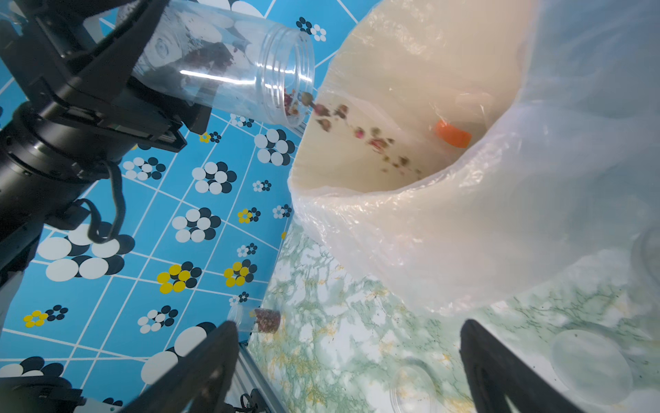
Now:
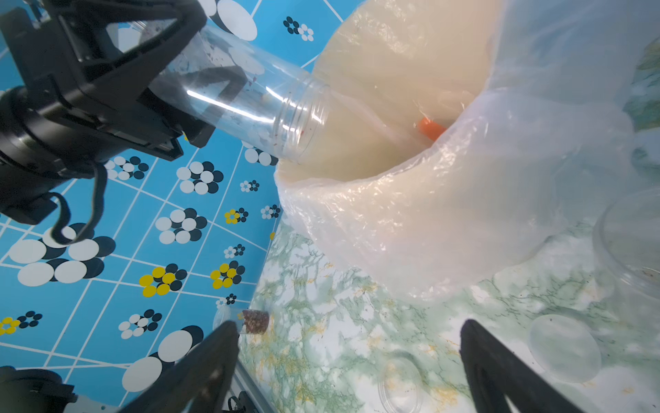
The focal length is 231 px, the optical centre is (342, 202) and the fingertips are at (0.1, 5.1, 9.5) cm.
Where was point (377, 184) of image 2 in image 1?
[396, 199]
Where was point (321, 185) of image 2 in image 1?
[336, 195]
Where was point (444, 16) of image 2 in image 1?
[464, 16]
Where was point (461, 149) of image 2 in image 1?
[490, 166]
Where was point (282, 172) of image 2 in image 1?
[295, 178]
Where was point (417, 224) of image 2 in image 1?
[438, 239]
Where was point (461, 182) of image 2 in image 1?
[489, 199]
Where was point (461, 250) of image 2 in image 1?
[485, 268]
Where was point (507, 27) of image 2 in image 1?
[541, 34]
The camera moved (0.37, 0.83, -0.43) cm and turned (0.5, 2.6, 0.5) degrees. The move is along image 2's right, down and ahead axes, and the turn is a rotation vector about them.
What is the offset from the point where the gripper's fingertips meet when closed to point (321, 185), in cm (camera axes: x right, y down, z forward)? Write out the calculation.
In image 1: (336, 195)
Lens distortion: small, but non-square pixels can throw off triangulation
Depth ≈ 16.0 cm
Right of the camera = (x - centre x) * depth / focal length = (321 - 342) * 16.0 / 231 = -1.5 cm
Down from the camera = (y - centre y) * depth / focal length = (185 - 202) * 16.0 / 231 = -1.2 cm
From the fingertips = (right, down, depth) - fingertips = (-1.5, -1.2, 16.0) - (0.1, 5.1, 9.5) = (-1.6, -6.3, 6.5) cm
Is that point where the fingertips would close? no
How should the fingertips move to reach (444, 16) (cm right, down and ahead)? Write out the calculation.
In image 1: (464, 16)
Lens distortion: small
With the camera's turn undone = (464, 16) rotated by (-0.5, -2.6, -0.5) degrees = (449, 22)
Disparity in y = 22 - 16 = 6 px, too small to triangulate
Depth ≈ 21.8 cm
Right of the camera ≈ 9.5 cm
Down from the camera ≈ -16.4 cm
From the fingertips = (right, down, depth) - fingertips = (9.5, -16.4, 21.8) - (0.1, 5.1, 9.5) = (9.4, -21.5, 12.3) cm
Is that point where the fingertips would close? no
